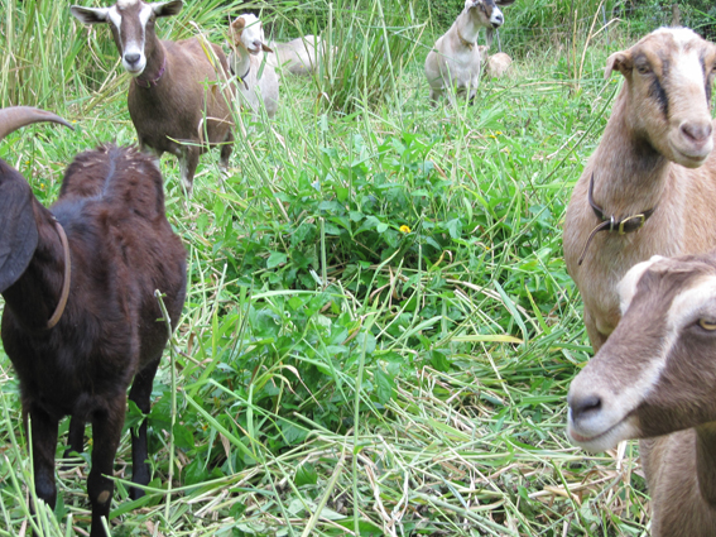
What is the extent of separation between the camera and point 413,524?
2.76 metres

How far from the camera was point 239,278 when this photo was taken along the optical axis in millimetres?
4201

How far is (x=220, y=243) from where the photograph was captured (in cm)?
445

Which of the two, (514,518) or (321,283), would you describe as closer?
(514,518)

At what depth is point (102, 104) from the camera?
727cm

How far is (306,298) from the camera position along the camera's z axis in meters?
3.71

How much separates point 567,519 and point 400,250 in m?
1.89

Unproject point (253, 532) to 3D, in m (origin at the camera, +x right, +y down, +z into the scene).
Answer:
(-0.36, 0.91, 2.64)

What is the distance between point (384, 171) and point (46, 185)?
220cm

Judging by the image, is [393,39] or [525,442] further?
[393,39]

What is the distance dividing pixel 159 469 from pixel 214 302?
97 centimetres

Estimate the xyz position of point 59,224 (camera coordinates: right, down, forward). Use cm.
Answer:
(-100, -15, 254)

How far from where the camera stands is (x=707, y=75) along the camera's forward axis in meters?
3.10

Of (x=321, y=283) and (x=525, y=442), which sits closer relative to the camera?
(x=525, y=442)

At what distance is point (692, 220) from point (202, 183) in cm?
352

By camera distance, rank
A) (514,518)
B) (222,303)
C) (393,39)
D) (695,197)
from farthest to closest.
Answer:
1. (393,39)
2. (222,303)
3. (695,197)
4. (514,518)

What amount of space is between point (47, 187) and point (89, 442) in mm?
2345

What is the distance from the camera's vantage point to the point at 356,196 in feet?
14.3

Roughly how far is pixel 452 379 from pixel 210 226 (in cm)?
210

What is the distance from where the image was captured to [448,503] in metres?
2.80

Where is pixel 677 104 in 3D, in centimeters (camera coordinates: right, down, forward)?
(119, -61, 293)

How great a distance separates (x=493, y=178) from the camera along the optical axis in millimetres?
4900

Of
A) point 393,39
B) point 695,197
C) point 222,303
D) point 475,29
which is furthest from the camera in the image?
point 475,29
